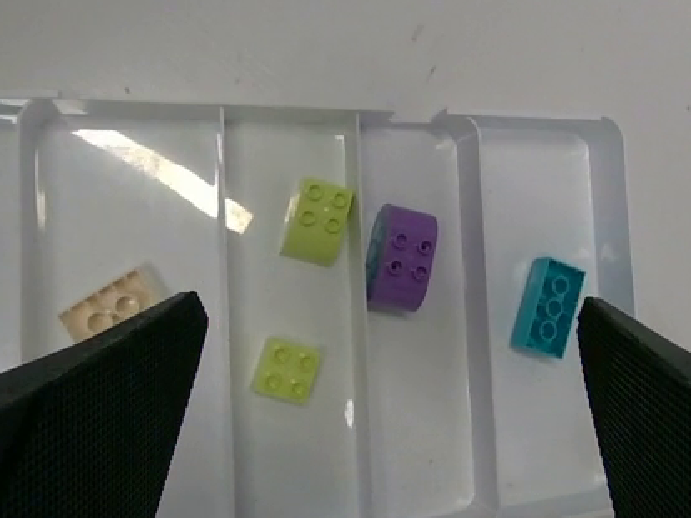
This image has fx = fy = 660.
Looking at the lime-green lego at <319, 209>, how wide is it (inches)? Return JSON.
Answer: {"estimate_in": 1.4}
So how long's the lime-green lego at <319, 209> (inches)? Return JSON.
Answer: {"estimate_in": 2.0}
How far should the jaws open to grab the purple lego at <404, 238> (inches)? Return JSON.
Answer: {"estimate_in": 1.6}
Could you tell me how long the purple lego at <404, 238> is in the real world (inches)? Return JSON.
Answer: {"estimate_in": 2.4}
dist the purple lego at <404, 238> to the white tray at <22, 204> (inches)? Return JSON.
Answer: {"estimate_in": 8.5}
